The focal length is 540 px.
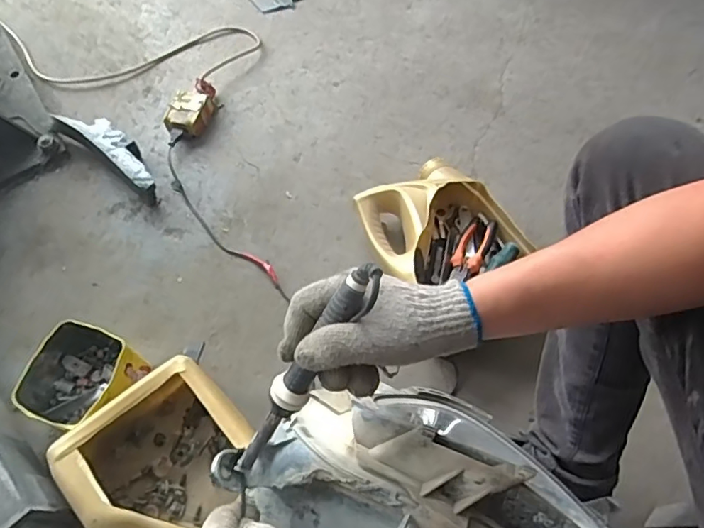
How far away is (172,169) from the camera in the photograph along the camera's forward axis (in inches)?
39.33

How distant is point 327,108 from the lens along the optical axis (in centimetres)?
106.4

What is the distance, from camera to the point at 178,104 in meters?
1.03

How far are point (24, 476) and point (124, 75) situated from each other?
2.743 ft

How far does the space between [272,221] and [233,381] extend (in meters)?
0.29

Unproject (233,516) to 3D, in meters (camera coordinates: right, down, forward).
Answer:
(-0.095, 0.203, 0.431)

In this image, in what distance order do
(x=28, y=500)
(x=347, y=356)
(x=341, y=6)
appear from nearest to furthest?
1. (x=347, y=356)
2. (x=28, y=500)
3. (x=341, y=6)

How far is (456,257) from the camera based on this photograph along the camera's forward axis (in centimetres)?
84.3

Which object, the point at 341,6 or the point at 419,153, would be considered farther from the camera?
the point at 341,6

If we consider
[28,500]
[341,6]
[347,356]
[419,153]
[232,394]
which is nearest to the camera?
[347,356]

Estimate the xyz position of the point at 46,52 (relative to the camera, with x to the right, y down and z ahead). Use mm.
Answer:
(-681, -471, 1194)

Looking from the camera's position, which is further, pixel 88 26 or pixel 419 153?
pixel 88 26

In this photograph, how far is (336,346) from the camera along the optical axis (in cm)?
36.3

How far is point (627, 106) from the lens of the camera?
1046 millimetres

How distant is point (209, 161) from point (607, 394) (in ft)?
2.56

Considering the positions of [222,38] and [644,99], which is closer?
[644,99]

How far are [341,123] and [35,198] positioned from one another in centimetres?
58.5

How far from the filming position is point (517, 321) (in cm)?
39.4

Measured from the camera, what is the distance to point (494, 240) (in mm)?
864

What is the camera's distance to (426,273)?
0.82 meters

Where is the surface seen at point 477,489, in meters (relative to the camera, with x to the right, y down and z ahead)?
(0.100, 0.179, 0.426)

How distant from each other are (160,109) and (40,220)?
32.2cm

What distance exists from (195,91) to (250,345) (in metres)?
0.53
